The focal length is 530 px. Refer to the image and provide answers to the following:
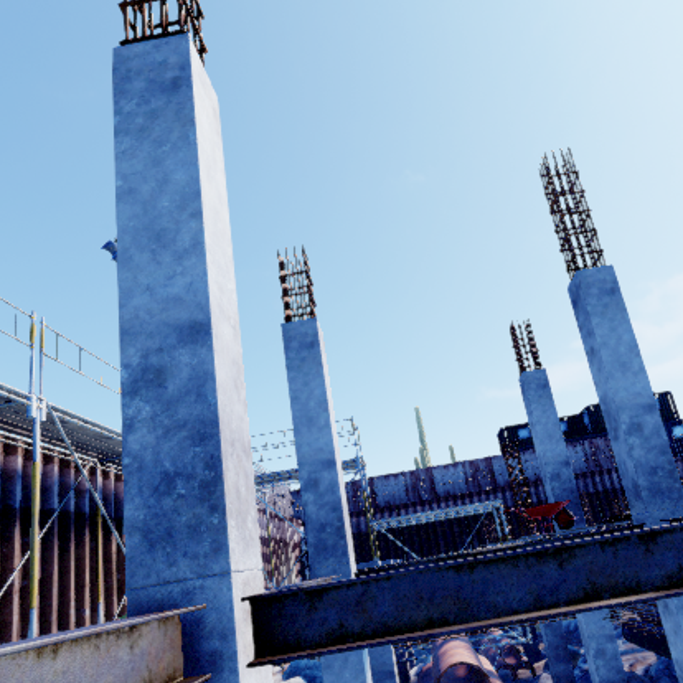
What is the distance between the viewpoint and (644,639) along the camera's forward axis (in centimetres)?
1224

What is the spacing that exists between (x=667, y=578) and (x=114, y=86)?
16.7ft

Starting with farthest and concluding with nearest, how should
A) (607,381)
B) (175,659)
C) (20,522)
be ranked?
(20,522), (607,381), (175,659)

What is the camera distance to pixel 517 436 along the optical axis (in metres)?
38.8

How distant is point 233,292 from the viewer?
420cm

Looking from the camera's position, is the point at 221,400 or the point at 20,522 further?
the point at 20,522

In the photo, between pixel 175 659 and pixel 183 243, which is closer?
pixel 175 659

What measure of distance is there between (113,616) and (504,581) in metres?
11.4

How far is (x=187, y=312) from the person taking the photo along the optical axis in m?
3.58

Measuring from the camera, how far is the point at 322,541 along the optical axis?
759 cm

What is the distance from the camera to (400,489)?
3382 centimetres

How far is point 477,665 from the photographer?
10.5 metres

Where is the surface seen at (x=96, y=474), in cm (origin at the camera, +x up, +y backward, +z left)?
(-306, -1203, 543)

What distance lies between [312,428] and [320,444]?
0.99 ft

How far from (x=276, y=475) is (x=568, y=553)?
14673 mm

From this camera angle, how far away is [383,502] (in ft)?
110

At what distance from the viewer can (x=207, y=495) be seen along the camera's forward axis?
307 centimetres

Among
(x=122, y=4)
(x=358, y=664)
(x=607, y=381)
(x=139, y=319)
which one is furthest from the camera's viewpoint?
(x=607, y=381)

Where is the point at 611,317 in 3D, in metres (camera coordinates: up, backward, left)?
(0.35, -8.29, -4.37)

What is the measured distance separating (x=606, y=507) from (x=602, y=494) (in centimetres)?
80

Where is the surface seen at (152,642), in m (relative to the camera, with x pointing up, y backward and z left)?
(-1.49, -2.50, 0.92)

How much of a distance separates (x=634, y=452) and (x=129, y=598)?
7.17m
